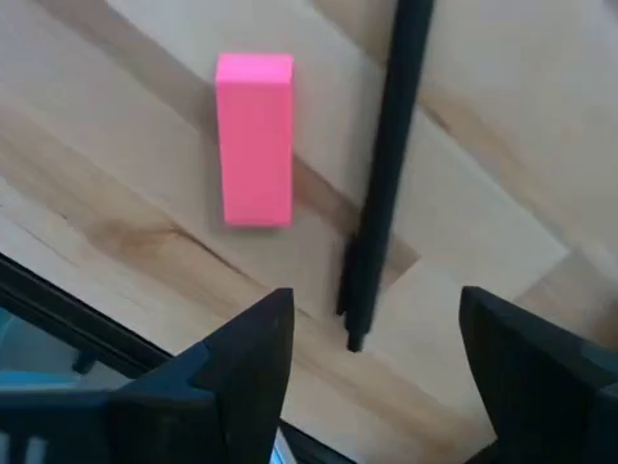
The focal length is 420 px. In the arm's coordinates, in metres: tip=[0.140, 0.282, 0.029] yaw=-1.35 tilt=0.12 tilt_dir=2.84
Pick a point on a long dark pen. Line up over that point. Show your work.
Long dark pen: pixel (381, 160)
Spot straight below the gripper: (380, 244)
Error right in the picture ≈ -0.001 m
Error up in the picture ≈ 0.028 m
Picture right, in the arm's axes = (cos(yaw), sin(yaw)) = (cos(-1.35), sin(-1.35)) = (0.219, -0.976)
Picture up, in the arm's axes = (-sin(yaw), cos(yaw)) = (0.976, 0.219)
Move = error right × picture right + error up × picture up = -0.001 × (0.219, -0.976) + 0.028 × (0.976, 0.219) = (0.027, 0.007) m
Goal = tip + move = (0.140, 0.282) + (0.027, 0.007) = (0.167, 0.289) m
Distance to move = √(0.027² + 0.007²) = 0.028 m
Lined up already (within 0.02 m)? 0.028 ≥ 0.02, so no
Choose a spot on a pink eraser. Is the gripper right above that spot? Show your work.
Pink eraser: pixel (255, 139)
Spot straight below the gripper: (380, 244)
Error right in the picture ≈ -0.038 m
Error up in the picture ≈ 0.034 m
Picture right, in the arm's axes = (cos(yaw), sin(yaw)) = (cos(-1.35), sin(-1.35)) = (0.219, -0.976)
Picture up, in the arm's axes = (-sin(yaw), cos(yaw)) = (0.976, 0.219)
Move = error right × picture right + error up × picture up = -0.038 × (0.219, -0.976) + 0.034 × (0.976, 0.219) = (0.025, 0.045) m
Goal = tip + move = (0.140, 0.282) + (0.025, 0.045) = (0.165, 0.327) m
Distance to move = √(0.025² + 0.045²) = 0.051 m
Lined up (within 0.02 m)? 0.051 ≥ 0.02, so no
